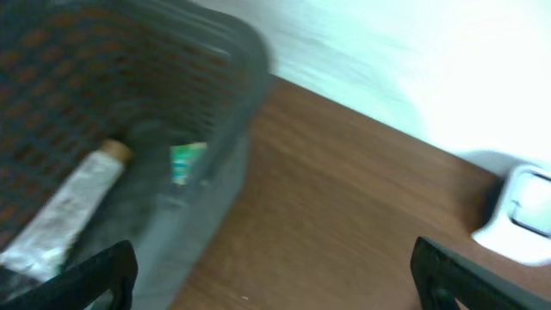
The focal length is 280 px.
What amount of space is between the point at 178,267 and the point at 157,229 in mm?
207

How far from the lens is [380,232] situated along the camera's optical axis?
458mm

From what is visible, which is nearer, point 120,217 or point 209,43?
point 209,43

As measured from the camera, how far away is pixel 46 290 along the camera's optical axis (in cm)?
6.2

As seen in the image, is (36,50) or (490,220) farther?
(490,220)

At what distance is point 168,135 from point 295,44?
0.922 feet

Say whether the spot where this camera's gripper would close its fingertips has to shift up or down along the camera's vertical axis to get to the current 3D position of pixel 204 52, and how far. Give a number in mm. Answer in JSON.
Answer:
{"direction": "up", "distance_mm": 140}

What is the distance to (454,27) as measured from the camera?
0.351 m

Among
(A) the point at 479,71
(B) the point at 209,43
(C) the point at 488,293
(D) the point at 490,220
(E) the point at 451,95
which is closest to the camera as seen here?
(C) the point at 488,293

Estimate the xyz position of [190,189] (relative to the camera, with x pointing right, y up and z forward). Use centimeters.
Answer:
(-6.1, -2.4, 19.9)

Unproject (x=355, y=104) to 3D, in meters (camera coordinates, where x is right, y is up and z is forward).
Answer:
(0.157, 0.101, 0.553)

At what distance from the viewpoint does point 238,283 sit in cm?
42.2

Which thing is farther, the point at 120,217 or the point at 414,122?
the point at 414,122

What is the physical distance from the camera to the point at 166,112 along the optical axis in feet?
1.528

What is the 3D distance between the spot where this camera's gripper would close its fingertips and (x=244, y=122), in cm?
13.8

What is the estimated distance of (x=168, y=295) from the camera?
1.266 feet

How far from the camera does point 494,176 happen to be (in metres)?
0.504

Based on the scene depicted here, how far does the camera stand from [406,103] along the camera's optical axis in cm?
48.7

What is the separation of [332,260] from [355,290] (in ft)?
0.174

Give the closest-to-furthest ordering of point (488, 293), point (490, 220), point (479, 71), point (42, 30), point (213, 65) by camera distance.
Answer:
point (488, 293)
point (213, 65)
point (42, 30)
point (479, 71)
point (490, 220)

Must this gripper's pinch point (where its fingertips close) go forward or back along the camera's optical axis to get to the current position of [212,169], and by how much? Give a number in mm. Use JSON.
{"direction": "forward", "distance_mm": 117}

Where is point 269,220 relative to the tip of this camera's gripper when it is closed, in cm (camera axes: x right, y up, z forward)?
(-1.2, -7.3, 37.0)

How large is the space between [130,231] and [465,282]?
0.451 metres

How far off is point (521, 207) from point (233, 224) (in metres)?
0.433

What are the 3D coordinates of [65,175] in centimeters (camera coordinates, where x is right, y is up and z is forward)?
(-31.5, -2.9, 41.4)

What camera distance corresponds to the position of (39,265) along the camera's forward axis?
380 millimetres

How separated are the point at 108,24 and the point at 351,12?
1.066ft
